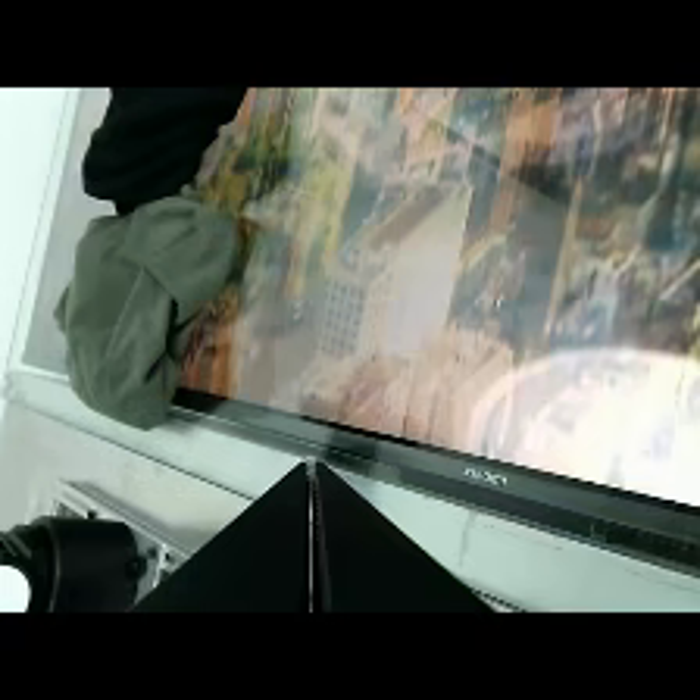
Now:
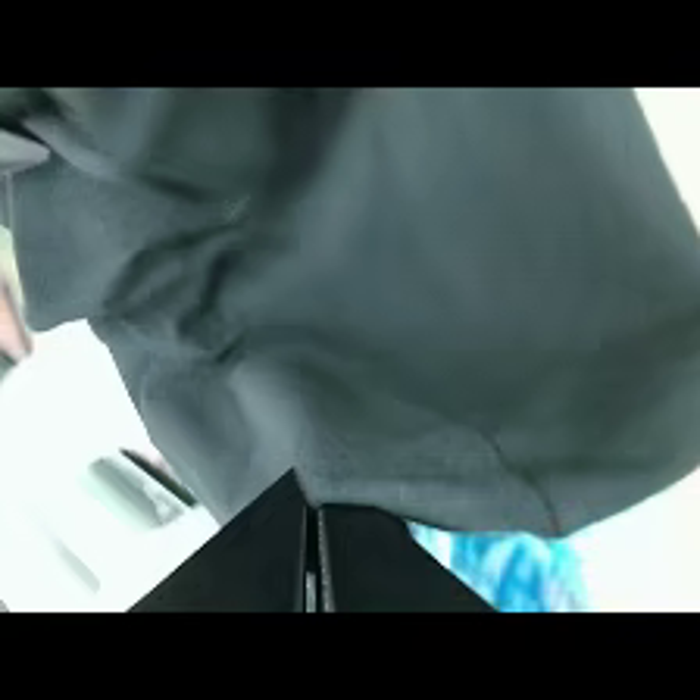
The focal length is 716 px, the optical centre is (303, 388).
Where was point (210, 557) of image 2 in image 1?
on the gripper
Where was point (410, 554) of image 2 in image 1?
on the gripper
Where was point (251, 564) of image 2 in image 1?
on the gripper
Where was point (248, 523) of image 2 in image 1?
on the gripper
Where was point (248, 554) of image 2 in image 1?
on the gripper
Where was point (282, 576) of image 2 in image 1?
on the gripper
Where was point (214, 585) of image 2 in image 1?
on the gripper
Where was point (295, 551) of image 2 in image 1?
on the gripper
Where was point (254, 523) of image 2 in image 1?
on the gripper
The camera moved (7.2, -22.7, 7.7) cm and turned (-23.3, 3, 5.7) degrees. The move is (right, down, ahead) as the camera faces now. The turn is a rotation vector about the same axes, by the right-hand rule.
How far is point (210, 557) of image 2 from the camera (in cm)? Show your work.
Same point in image 1: it moves with the camera, so can't triangulate
Depth: about 13.6 cm
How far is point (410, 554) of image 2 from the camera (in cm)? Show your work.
Same point in image 1: it moves with the camera, so can't triangulate
Depth: about 14.3 cm
